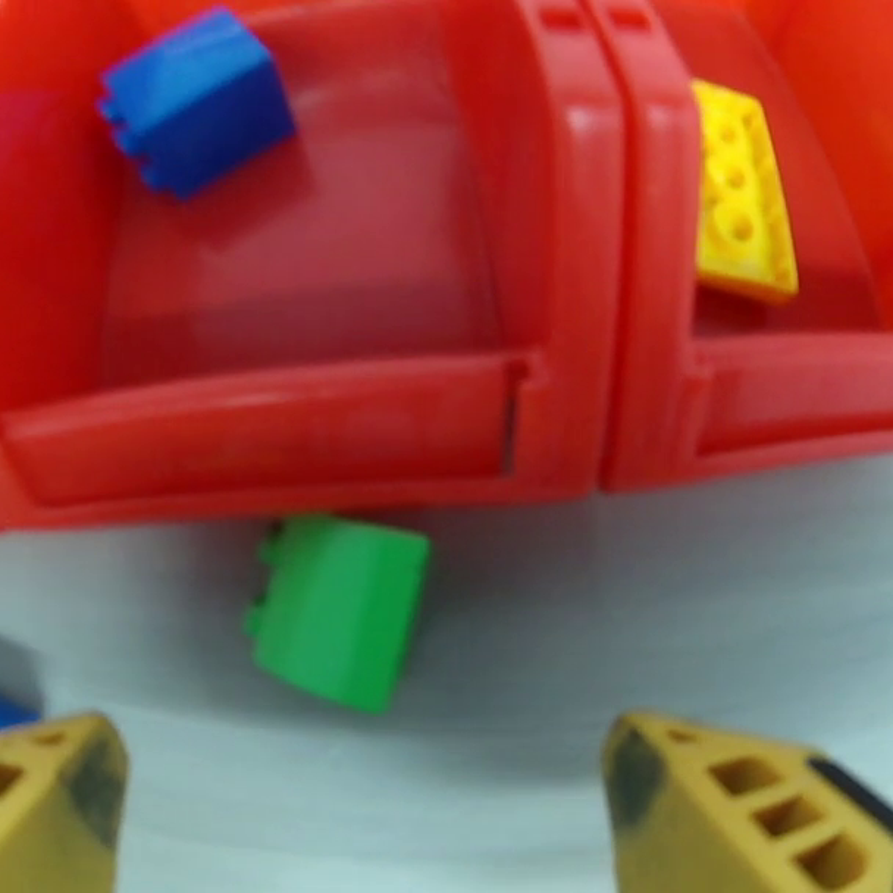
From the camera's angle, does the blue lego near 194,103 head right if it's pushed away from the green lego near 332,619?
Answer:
no
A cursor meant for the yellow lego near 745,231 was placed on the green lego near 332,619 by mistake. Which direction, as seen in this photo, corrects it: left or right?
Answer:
right
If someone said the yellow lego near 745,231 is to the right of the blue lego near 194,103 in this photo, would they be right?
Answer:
yes
